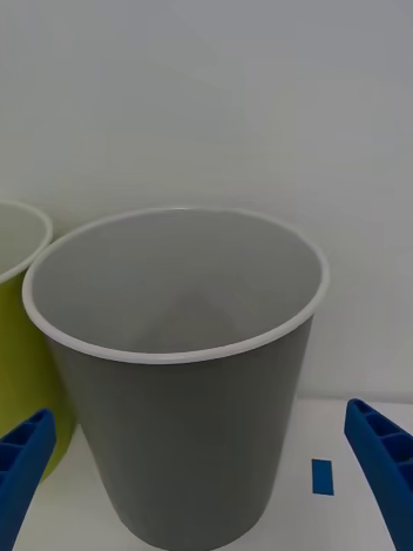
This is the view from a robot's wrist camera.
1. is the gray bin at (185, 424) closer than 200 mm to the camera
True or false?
False
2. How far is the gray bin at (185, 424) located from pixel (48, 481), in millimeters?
About 237 mm.
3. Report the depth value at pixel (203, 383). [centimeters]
Close to 24.9 cm.
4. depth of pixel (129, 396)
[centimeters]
Estimated at 25.8 cm.
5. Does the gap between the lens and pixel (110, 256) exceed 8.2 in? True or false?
True
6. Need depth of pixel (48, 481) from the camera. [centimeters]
About 43.2 cm.
